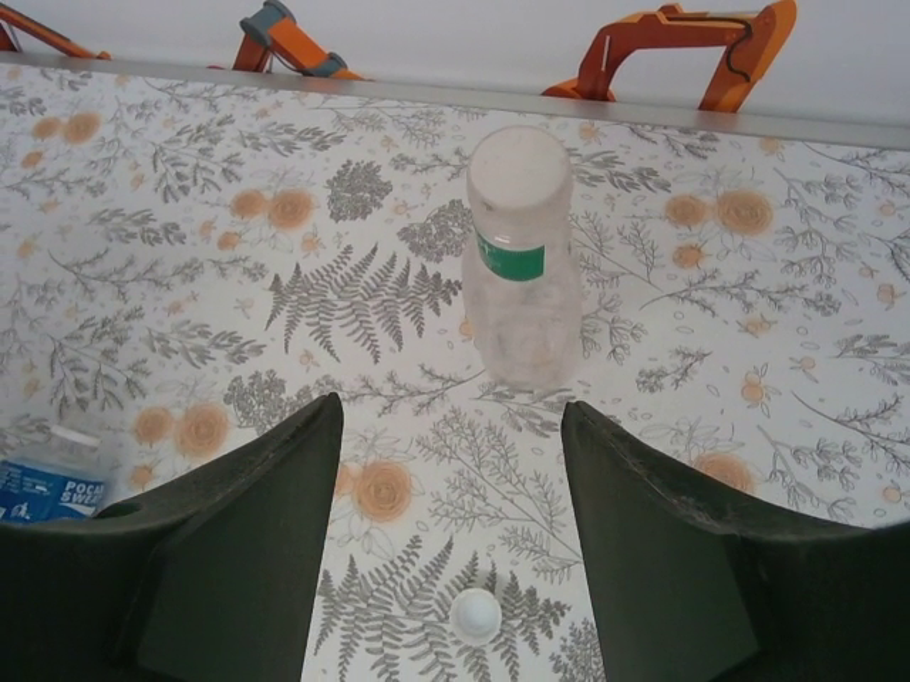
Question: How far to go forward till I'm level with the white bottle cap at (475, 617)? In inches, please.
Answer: 0.3 inches.

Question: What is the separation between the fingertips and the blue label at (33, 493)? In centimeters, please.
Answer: 34.3 centimeters.

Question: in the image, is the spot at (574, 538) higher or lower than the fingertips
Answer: Lower.

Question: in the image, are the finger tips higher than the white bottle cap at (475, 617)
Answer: Yes.

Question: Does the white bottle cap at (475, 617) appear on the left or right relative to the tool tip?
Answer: Right.

